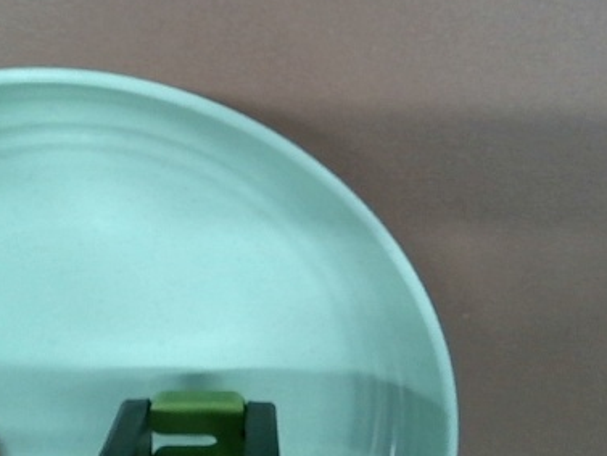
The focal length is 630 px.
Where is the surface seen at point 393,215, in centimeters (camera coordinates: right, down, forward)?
(2.4, -0.4, 17.4)

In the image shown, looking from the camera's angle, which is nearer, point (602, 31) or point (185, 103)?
point (185, 103)

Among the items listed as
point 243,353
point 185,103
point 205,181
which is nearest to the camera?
point 185,103

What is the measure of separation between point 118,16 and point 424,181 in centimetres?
9.1

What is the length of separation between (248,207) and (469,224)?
0.063 m

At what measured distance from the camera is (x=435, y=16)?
0.161 m

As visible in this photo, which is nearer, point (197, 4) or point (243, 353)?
point (197, 4)

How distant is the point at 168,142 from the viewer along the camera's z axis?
0.147 meters

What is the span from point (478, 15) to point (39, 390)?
156 millimetres

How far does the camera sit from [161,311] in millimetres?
169

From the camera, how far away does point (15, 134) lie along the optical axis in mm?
143

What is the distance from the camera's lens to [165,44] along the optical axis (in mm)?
153

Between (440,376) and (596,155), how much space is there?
0.075 meters

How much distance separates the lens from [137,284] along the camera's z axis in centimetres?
16.6

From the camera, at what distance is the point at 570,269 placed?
0.609ft

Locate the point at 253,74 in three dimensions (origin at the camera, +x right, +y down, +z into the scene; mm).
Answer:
(-13, -39, 159)

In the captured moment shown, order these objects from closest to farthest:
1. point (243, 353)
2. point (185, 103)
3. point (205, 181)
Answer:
1. point (185, 103)
2. point (205, 181)
3. point (243, 353)

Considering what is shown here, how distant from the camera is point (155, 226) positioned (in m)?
0.161

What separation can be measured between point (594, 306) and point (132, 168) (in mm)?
138

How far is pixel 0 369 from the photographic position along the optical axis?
0.550ft

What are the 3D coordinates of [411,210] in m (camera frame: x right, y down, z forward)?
(0.029, -0.005, 0.174)

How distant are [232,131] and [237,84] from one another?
0.081ft
